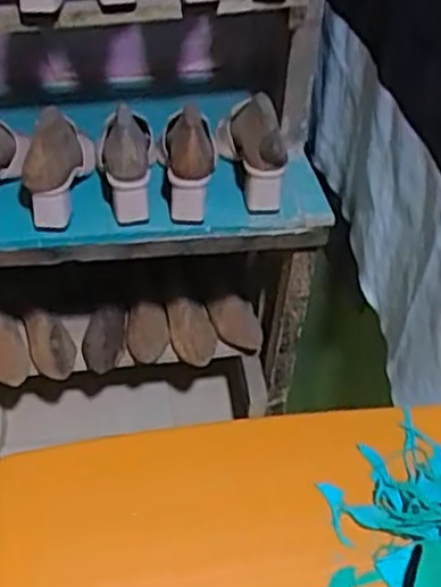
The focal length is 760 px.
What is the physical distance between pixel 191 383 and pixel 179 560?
1.08 m

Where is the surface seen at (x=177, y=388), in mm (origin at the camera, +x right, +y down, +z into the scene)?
(-91, 205, 1627)

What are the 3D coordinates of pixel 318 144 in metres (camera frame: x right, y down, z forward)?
(0.157, -0.238, 1.293)

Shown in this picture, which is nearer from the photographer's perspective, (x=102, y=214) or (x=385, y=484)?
(x=385, y=484)

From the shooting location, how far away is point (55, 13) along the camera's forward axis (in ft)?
3.17

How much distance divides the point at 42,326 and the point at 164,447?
755 millimetres

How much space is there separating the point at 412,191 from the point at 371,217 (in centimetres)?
14.1

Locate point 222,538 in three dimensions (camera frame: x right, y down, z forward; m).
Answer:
(0.002, 0.189, 0.575)

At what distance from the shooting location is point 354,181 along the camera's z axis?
1.15m

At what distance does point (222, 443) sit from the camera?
0.63m

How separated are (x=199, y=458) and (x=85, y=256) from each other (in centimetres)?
48.8

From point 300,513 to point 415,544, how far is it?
0.294ft

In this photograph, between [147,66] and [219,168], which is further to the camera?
[147,66]

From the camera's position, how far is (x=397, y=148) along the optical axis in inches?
38.53

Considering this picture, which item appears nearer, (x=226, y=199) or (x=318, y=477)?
(x=318, y=477)

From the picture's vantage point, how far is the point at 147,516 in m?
0.57

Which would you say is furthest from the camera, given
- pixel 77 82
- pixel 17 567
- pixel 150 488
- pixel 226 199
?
pixel 77 82

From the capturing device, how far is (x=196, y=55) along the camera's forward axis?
1.40 m

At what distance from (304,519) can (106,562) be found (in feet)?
0.54

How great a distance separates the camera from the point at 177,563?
55.5 cm

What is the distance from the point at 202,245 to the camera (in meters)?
1.09

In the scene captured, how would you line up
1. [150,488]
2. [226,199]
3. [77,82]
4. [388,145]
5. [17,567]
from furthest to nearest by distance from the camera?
[77,82] > [226,199] > [388,145] > [150,488] > [17,567]

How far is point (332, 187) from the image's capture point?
1.26 meters
